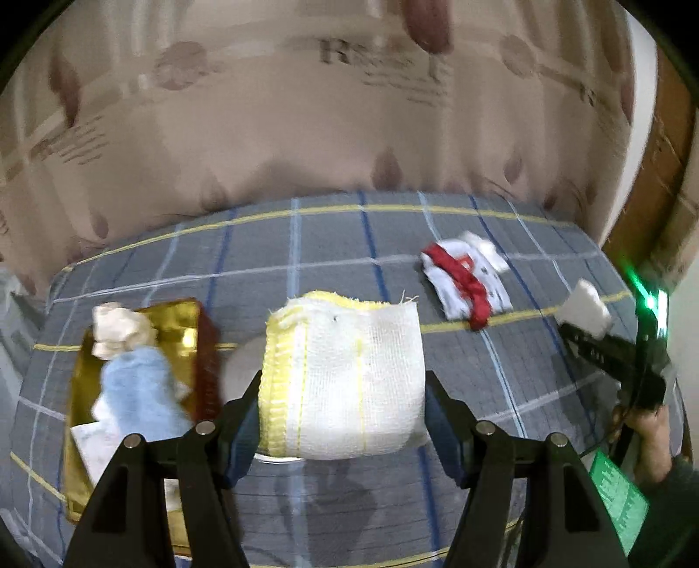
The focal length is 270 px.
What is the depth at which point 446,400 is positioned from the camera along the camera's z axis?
0.292 feet

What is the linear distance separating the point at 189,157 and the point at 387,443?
435 mm

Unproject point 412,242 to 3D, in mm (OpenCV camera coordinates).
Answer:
(96, -84, 367)

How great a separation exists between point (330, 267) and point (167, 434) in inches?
10.21

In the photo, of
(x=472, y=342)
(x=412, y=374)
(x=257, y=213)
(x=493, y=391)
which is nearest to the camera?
(x=412, y=374)

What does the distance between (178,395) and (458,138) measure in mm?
511

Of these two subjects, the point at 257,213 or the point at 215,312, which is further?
the point at 257,213

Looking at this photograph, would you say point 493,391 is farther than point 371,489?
Yes

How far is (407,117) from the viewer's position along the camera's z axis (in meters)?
0.32

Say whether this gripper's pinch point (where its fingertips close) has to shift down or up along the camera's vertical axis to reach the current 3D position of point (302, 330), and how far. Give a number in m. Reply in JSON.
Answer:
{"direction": "up", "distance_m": 0.023}

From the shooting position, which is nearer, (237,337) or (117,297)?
(237,337)

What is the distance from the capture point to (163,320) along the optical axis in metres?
0.25

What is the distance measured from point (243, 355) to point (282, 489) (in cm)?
11.7

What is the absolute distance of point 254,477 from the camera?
0.585 ft

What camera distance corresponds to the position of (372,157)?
382mm

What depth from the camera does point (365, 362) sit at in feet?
0.35

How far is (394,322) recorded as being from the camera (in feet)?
0.39

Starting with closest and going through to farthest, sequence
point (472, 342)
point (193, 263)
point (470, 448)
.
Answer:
point (470, 448), point (472, 342), point (193, 263)

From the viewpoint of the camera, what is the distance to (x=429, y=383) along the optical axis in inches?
3.98

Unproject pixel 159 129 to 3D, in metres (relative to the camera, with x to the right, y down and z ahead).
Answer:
(-0.274, -0.254, 0.264)

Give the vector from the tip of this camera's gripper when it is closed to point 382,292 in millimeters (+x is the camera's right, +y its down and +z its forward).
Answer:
(45, -46, 179)

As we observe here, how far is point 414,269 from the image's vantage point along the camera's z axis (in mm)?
334

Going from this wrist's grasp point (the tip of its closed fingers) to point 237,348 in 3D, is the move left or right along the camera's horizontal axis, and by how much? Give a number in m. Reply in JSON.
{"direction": "left", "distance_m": 0.092}

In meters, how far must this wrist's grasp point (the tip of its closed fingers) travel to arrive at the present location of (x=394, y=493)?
0.13

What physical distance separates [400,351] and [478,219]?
0.40 meters

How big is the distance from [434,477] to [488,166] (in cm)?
50.1

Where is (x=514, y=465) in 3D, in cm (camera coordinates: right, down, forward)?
(4.7, 4.5, 5.2)
